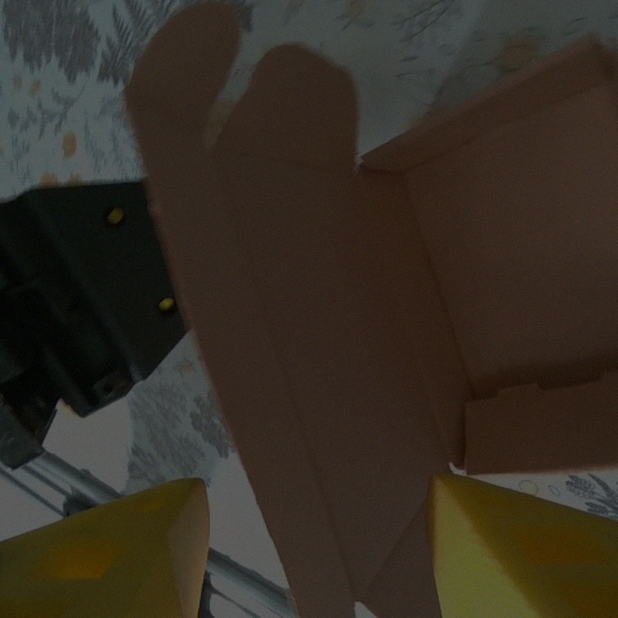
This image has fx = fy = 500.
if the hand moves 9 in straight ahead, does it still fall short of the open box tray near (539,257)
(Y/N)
N
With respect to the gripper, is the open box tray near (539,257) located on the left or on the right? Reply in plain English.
Relative to the end effector, the open box tray near (539,257) falls on the right.
